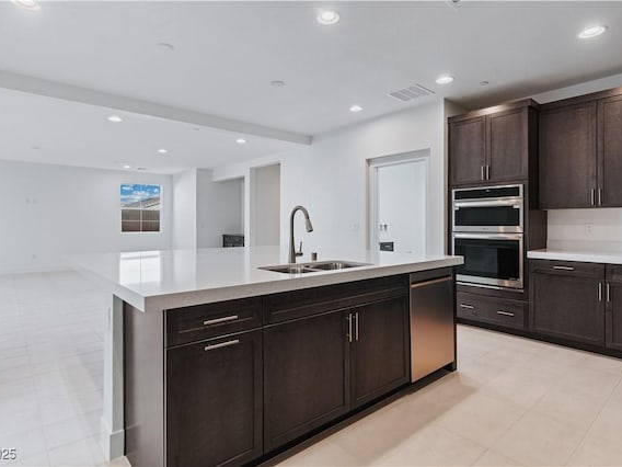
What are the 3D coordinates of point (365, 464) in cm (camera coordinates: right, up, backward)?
(26, -112, -176)

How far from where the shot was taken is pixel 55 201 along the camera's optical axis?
8.80 meters

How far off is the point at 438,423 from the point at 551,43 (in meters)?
3.10

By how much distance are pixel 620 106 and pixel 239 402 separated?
4.04m

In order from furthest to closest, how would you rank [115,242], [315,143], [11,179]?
[115,242]
[11,179]
[315,143]

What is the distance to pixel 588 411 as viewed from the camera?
228cm

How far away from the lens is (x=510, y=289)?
383cm

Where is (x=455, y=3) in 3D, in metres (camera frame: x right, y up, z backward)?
(0.97, 1.55, -2.47)

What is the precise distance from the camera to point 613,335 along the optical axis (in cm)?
320

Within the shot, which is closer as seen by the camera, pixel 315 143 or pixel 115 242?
pixel 315 143

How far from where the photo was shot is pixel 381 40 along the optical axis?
2978mm

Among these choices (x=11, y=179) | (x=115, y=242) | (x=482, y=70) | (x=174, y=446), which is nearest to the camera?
(x=174, y=446)

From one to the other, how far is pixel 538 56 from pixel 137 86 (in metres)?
3.94

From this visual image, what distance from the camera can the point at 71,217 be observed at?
9047 mm

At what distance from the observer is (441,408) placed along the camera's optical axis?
2.30 m

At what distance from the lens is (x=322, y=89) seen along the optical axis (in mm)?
4066

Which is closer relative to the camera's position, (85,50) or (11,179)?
(85,50)

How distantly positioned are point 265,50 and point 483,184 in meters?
2.72

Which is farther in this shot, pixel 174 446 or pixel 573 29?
pixel 573 29

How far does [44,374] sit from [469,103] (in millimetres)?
5208

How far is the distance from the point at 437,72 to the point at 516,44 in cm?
74

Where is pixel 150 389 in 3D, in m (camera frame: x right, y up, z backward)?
(-0.67, -0.65, -1.50)

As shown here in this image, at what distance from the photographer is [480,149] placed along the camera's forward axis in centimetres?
411
